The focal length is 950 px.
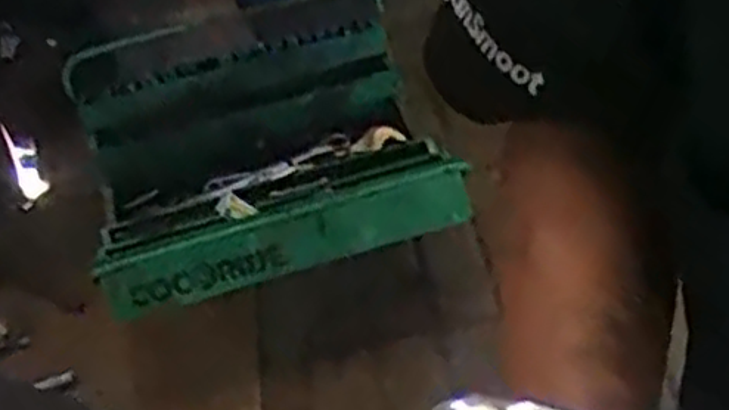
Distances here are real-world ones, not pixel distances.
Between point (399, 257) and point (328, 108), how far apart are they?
0.899 feet

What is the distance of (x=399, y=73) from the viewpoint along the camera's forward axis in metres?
1.652

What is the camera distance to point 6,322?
1.473m

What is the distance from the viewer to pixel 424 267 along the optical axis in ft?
4.976

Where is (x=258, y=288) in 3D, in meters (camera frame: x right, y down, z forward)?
(-0.156, 0.124, 1.403)

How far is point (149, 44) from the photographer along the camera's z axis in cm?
161.3

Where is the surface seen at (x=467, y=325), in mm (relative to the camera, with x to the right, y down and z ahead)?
(164, 193, 1515)

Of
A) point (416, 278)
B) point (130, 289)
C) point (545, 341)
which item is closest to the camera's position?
point (545, 341)

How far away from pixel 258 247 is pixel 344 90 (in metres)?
0.353

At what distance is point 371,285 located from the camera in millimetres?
1473

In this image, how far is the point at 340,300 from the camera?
4.770 ft

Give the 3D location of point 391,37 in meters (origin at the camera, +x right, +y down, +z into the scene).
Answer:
(0.048, -0.294, 1.662)

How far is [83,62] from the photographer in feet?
4.926

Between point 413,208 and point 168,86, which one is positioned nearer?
point 413,208

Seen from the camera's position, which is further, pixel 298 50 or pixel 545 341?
pixel 298 50

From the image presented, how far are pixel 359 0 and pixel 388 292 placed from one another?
52.8 cm

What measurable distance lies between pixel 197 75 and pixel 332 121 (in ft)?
0.768

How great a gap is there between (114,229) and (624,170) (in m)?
1.146

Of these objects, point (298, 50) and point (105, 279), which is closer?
point (105, 279)

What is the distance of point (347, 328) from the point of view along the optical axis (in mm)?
1447

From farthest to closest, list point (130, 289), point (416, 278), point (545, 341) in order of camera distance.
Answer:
point (416, 278) > point (130, 289) > point (545, 341)

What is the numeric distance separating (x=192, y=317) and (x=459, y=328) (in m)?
0.430

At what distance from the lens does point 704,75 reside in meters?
0.362
